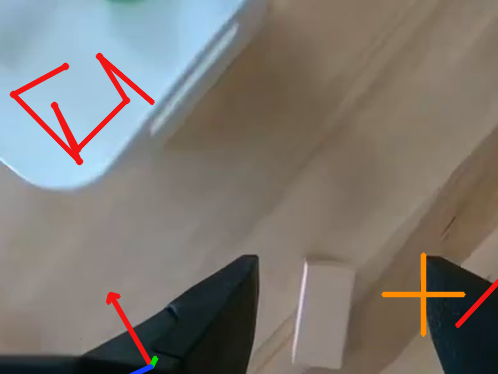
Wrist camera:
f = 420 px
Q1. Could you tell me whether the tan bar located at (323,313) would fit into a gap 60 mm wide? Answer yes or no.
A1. yes

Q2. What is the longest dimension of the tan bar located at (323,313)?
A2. ~64 mm

